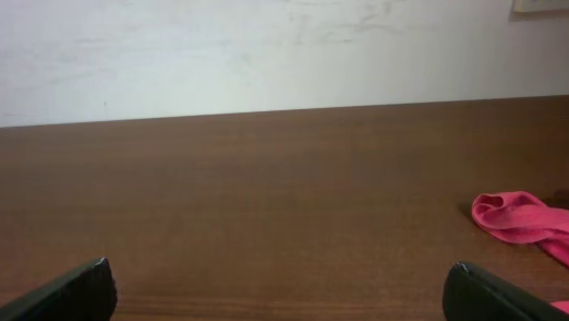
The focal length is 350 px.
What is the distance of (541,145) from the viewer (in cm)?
47.2

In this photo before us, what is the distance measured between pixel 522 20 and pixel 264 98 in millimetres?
429

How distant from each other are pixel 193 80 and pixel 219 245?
0.35 m

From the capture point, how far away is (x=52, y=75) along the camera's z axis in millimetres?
607

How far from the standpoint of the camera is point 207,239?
0.36 metres

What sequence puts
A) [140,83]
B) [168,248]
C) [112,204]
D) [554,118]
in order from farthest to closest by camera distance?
[140,83], [554,118], [112,204], [168,248]

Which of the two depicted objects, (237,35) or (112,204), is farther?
(237,35)

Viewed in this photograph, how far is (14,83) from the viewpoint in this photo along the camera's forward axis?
0.62 metres

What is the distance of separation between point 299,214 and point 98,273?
30.7cm

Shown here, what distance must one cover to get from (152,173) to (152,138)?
0.11m

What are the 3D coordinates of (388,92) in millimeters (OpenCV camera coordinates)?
(179, -118, 609)

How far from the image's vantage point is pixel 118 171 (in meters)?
0.49

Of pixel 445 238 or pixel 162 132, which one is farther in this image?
pixel 162 132

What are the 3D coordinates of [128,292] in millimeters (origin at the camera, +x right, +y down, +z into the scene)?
(-138, 116, 312)

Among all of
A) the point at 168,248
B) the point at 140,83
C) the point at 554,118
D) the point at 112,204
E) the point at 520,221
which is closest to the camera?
the point at 520,221

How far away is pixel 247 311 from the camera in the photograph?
11.34 inches

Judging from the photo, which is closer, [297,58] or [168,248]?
[168,248]

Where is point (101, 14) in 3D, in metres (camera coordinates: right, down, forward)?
(-0.295, -0.235, 0.554)

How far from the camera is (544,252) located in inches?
12.48

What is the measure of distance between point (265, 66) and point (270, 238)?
0.33 meters

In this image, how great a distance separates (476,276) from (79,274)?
0.09m

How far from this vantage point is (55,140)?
23.32 inches

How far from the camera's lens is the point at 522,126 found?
51.9 cm
